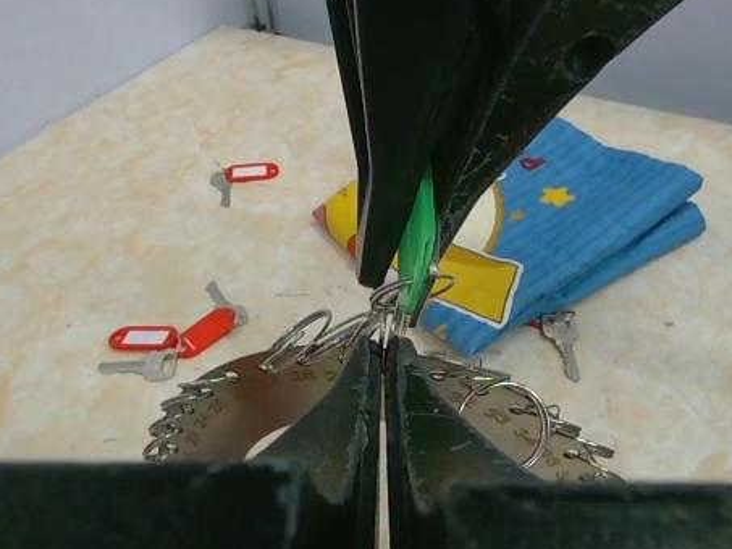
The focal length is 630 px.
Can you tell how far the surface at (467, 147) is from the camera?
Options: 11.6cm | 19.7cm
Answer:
11.6cm
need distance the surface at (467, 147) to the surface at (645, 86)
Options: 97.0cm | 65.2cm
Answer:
65.2cm
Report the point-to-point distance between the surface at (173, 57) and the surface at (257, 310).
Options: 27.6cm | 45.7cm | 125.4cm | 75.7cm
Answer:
45.7cm
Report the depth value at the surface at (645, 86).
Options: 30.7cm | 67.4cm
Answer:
67.4cm
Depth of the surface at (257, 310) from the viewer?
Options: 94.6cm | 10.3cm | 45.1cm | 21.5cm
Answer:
45.1cm
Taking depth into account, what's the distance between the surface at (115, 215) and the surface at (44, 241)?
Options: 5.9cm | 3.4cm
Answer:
5.9cm
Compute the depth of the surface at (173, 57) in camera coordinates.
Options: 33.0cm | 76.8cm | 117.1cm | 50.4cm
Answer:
76.8cm
